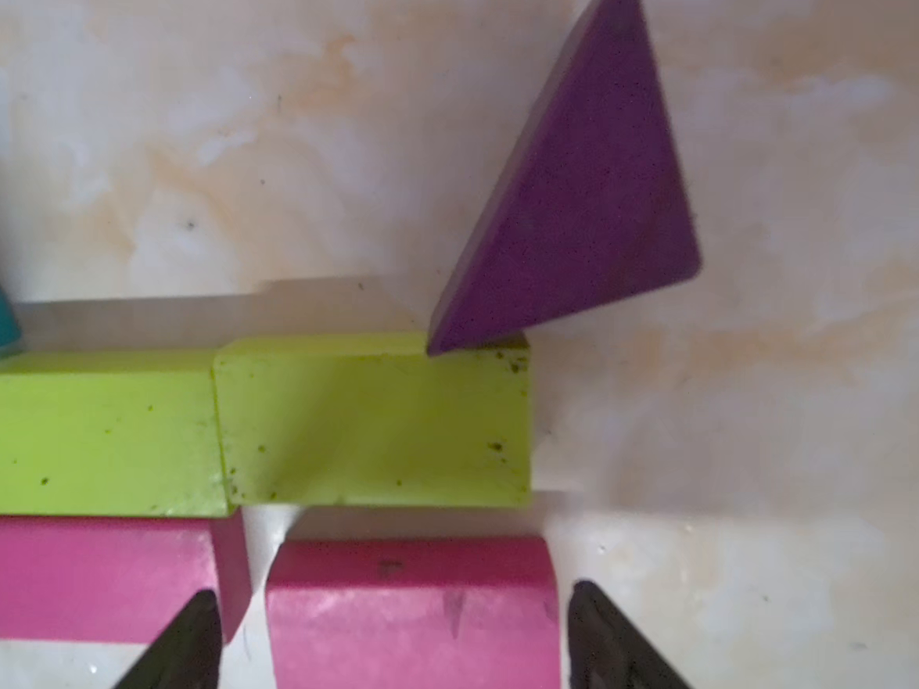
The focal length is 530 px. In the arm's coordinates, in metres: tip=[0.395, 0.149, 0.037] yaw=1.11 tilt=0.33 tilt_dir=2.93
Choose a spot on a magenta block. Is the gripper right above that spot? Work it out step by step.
Magenta block: at (583, 235)
Where the gripper would land: (394, 590)
Error right in the picture ~ 0.028 m
Error up in the picture ~ 0.065 m
Picture right, in the arm's axes = (cos(yaw), sin(yaw)) = (cos(1.11), sin(1.11)) = (0.445, 0.896)
Picture up, in the arm's axes = (-sin(yaw), cos(yaw)) = (-0.896, 0.445)
Move = error right * picture right + error up * picture up = 0.028 * (0.445, 0.896) + 0.065 * (-0.896, 0.445) = (-0.046, 0.054) m
Goal = tip + move = (0.395, 0.149) + (-0.046, 0.054) = (0.349, 0.203) m
Length of the move = sqrt((-0.046)**2 + 0.054**2) = 0.071 m
Lined up (within 0.02 m)? 0.071 >= 0.02, so no
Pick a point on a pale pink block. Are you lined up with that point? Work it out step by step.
Pale pink block: at (401, 623)
Where the gripper would land: (394, 590)
Error right in the picture ~ 0.001 m
Error up in the picture ~ -0.007 m
Picture right, in the arm's axes = (cos(yaw), sin(yaw)) = (cos(1.11), sin(1.11)) = (0.445, 0.896)
Picture up, in the arm's axes = (-sin(yaw), cos(yaw)) = (-0.896, 0.445)
Move = error right * picture right + error up * picture up = 0.001 * (0.445, 0.896) + (-0.007) * (-0.896, 0.445) = (0.007, -0.002) m
Goal = tip + move = (0.395, 0.149) + (0.007, -0.002) = (0.402, 0.147) m
Length of the move = sqrt(0.007**2 + (-0.002)**2) = 0.007 m
Lined up (within 0.02 m)? 0.007 < 0.02, so yes
